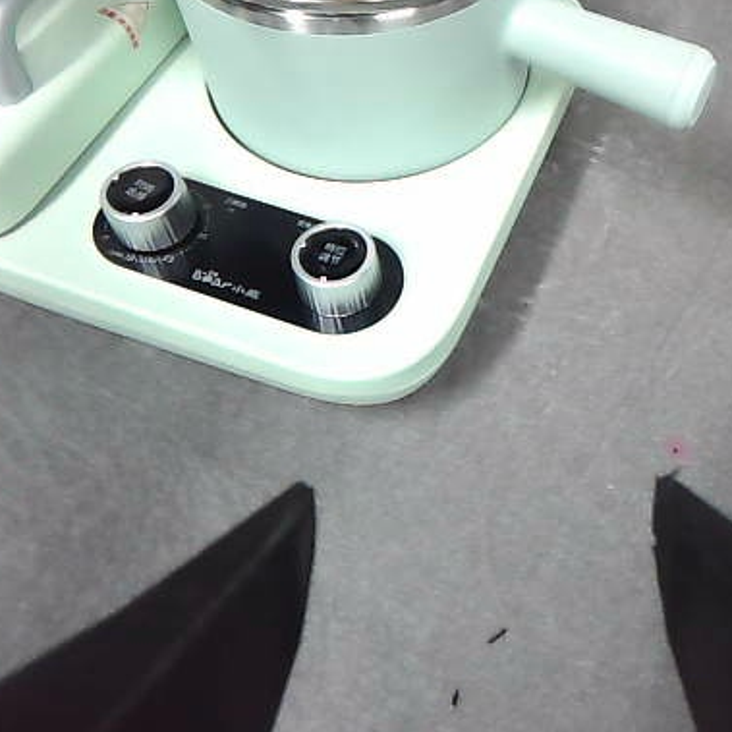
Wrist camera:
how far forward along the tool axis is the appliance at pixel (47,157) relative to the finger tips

Approx. 26.0 cm.

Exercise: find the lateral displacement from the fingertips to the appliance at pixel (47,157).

Should be 18.2 cm left.

